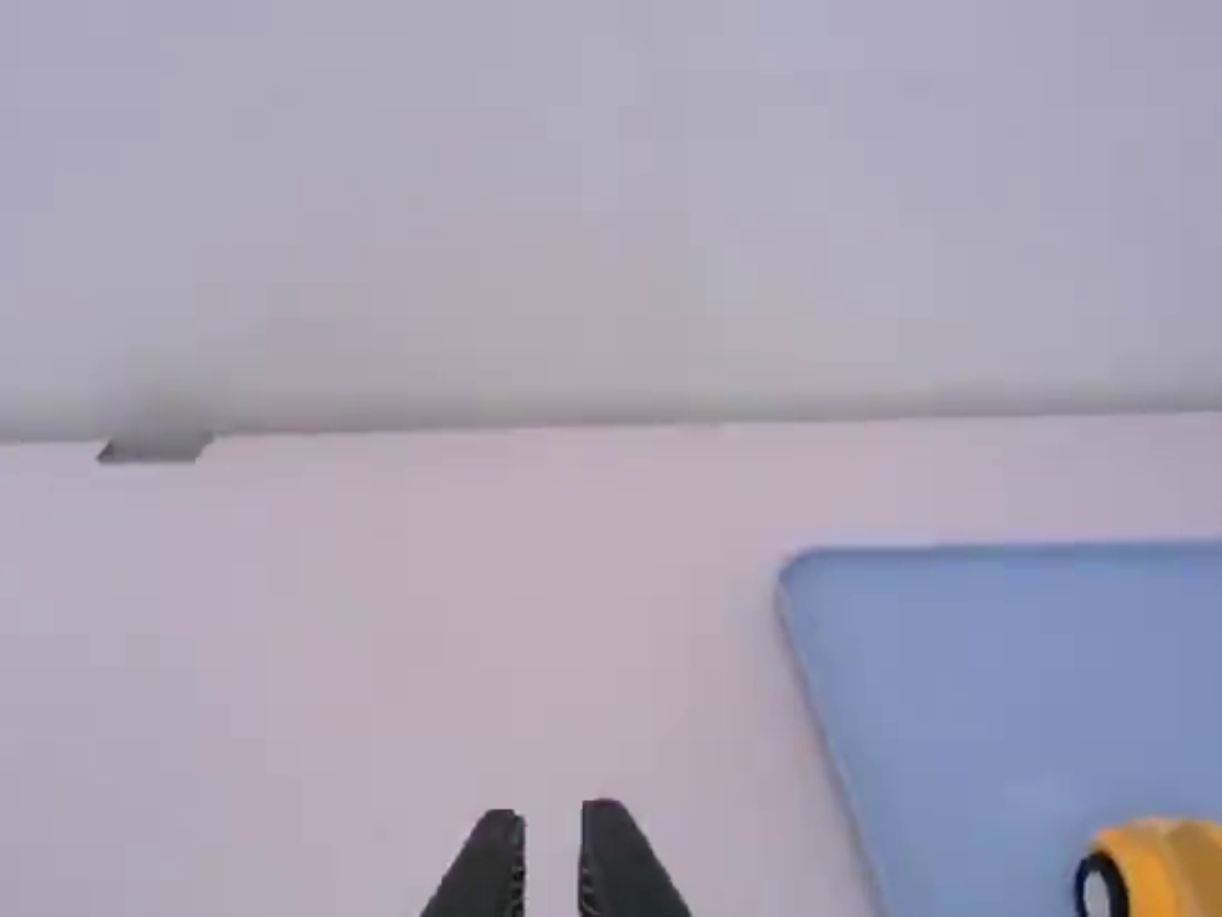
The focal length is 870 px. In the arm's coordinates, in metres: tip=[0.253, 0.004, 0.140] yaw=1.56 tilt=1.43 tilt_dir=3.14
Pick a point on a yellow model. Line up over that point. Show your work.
Yellow model: at (1159, 885)
Going straight down, the gripper lands: below the image
Error right in the image ≈ 0.175 m
Error up in the image ≈ 0.093 m
Image right, in the arm's axes = (cos(yaw), sin(yaw)) = (cos(1.56), sin(1.56)) = (0.011, 1.000)
Image up, in the arm's axes = (-sin(yaw), cos(yaw)) = (-1.000, 0.011)
Move = error right * image right + error up * image up = 0.175 * (0.011, 1.000) + 0.093 * (-1.000, 0.011) = (-0.091, 0.176) m
New position = tip + move = (0.253, 0.004) + (-0.091, 0.176) = (0.162, 0.180) m
Length of the move = sqrt((-0.091)^2 + 0.176^2) = 0.198 m
Already lined up (within 0.02 m)? 0.198 >= 0.02, so no
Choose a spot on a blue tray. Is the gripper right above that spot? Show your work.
Blue tray: at (1023, 698)
Going straight down, the gripper lands: below the image
Error right in the image ≈ 0.192 m
Error up in the image ≈ 0.201 m
Image right, in the arm's axes = (cos(yaw), sin(yaw)) = (cos(1.56), sin(1.56)) = (0.011, 1.000)
Image up, in the arm's axes = (-sin(yaw), cos(yaw)) = (-1.000, 0.011)
Move = error right * image right + error up * image up = 0.192 * (0.011, 1.000) + 0.201 * (-1.000, 0.011) = (-0.199, 0.194) m
New position = tip + move = (0.253, 0.004) + (-0.199, 0.194) = (0.054, 0.198) m
Length of the move = sqrt((-0.199)^2 + 0.194^2) = 0.278 m
Lined up (within 0.02 m)? 0.278 >= 0.02, so no
